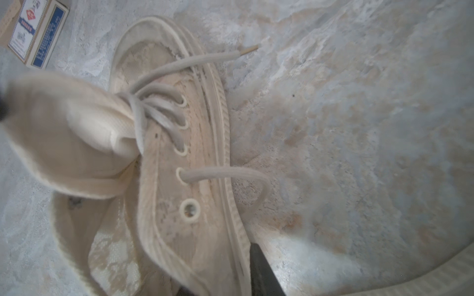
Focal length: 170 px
How much space is there between your fingertips and the shoe at (144, 152)? -> Roughly 2.7 inches.
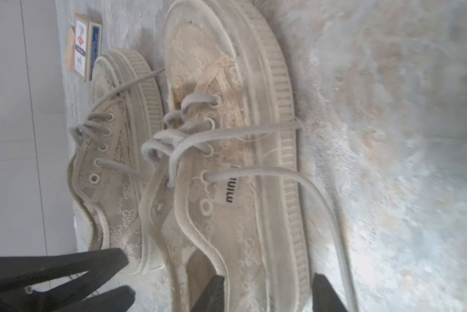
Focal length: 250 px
How much space is there between your fingertips and the shoe at (228, 147)? -> Roughly 3.3 inches.
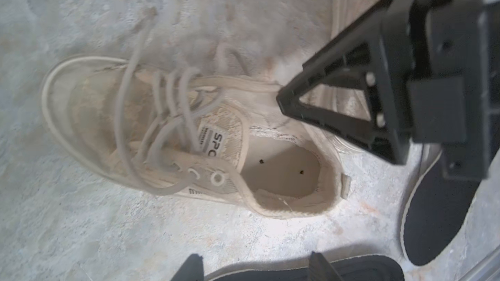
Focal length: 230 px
How much space is there between your fingertips and the black insole at (440, 203)? -> Roughly 10.8 inches.
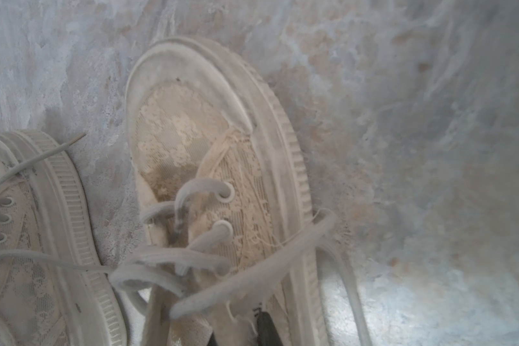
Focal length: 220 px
How much space is there between your fingertips and the shoe at (41, 313)? -> Roughly 7.0 inches.
